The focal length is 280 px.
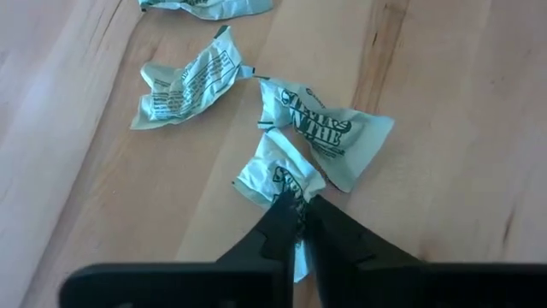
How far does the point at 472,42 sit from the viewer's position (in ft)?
0.39

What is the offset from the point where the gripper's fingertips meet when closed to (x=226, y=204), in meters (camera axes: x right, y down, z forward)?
(-0.030, 0.000, 0.001)

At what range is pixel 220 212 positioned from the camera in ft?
0.36

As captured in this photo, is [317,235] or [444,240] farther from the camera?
[444,240]

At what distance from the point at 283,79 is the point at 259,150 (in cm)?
3.3

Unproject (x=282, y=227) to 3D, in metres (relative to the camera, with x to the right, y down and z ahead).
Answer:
(0.002, 0.019, 0.076)

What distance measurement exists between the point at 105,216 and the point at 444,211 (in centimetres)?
13.6

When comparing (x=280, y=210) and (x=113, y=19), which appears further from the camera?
(x=113, y=19)

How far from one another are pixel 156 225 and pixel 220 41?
0.08m

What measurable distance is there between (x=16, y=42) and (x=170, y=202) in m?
0.10

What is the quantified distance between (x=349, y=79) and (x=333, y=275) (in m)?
0.08

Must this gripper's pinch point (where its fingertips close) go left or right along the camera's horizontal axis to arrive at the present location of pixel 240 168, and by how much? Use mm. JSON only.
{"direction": "left", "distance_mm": 24}

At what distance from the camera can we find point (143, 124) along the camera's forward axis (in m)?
0.11

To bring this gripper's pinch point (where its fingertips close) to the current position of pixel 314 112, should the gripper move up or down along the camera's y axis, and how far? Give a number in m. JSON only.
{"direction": "up", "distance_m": 0.036}

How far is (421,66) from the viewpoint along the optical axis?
0.389 feet

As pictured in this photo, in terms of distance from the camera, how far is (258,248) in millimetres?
64

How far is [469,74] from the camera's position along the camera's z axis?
11.8 cm

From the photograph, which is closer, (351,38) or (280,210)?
(280,210)

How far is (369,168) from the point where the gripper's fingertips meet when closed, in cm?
3.1

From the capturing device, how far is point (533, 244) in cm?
10.8

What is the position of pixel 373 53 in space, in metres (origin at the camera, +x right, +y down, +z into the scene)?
(0.042, -0.045, 0.119)

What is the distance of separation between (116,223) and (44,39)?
8.8 cm

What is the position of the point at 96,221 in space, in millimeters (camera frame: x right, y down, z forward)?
(-72, 26, 110)

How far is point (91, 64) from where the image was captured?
0.12m

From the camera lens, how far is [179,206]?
0.362 feet
